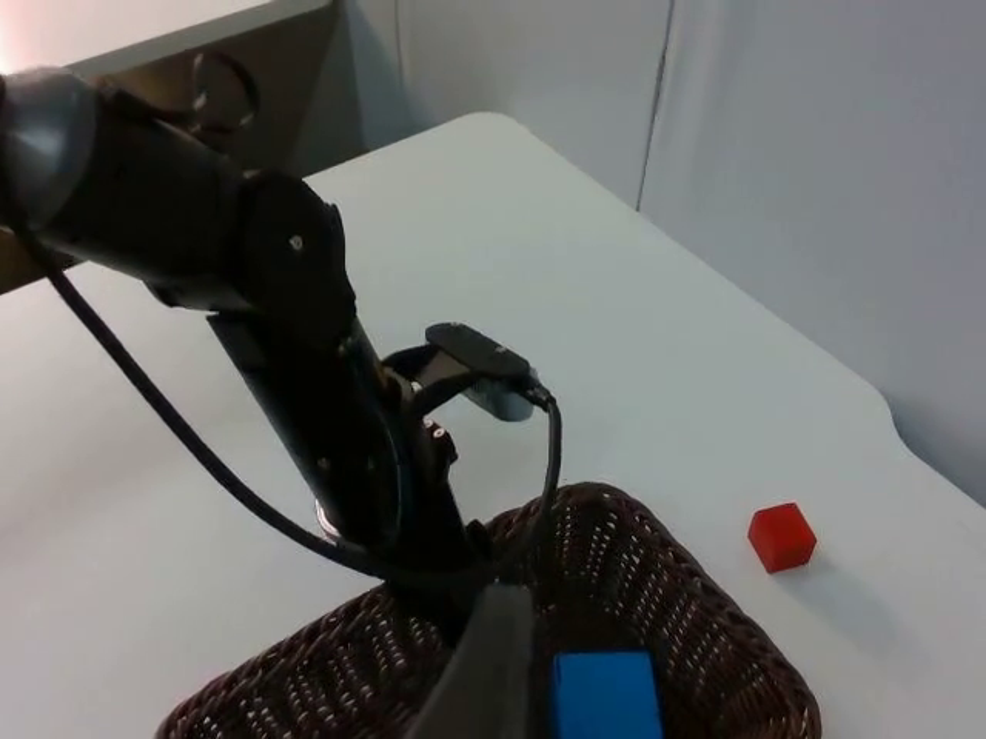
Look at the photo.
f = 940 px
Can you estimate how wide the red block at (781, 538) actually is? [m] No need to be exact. 0.04 m
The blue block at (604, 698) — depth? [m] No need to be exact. 0.47 m
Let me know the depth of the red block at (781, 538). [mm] 576 mm
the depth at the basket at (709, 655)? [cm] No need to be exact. 51 cm
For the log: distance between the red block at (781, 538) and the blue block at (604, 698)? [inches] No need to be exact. 7 in
